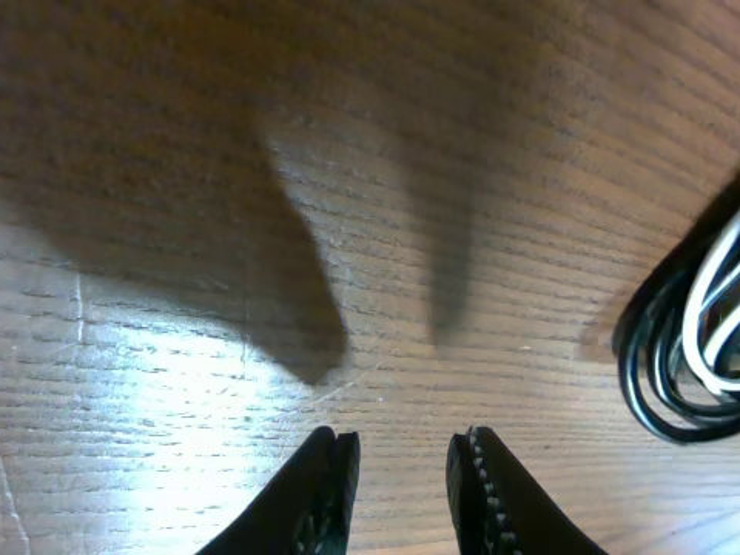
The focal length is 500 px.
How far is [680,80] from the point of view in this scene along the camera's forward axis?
8.7 centimetres

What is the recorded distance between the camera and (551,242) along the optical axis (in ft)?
0.331

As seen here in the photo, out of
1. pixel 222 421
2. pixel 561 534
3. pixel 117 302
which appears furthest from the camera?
pixel 222 421

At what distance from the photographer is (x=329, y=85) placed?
71 mm

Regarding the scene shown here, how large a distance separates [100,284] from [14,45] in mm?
34

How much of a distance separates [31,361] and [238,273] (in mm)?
35

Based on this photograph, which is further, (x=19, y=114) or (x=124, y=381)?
(x=124, y=381)

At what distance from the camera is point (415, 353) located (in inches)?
4.26

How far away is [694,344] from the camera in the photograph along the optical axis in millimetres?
121

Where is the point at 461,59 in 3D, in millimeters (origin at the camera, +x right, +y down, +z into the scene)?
(14, -33, 74)

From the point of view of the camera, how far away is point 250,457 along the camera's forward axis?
4.40 inches

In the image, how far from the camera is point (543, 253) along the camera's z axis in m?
0.102

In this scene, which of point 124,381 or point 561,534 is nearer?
point 561,534

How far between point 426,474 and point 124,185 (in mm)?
106

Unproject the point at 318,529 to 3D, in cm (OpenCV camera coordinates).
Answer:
(-0.8, 3.9, 7.8)

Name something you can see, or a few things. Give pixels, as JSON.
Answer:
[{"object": "black cord", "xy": [635, 363]}, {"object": "white cord", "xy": [709, 270]}]

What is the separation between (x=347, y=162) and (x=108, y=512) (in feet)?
0.297

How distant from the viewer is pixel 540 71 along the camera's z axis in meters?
0.079
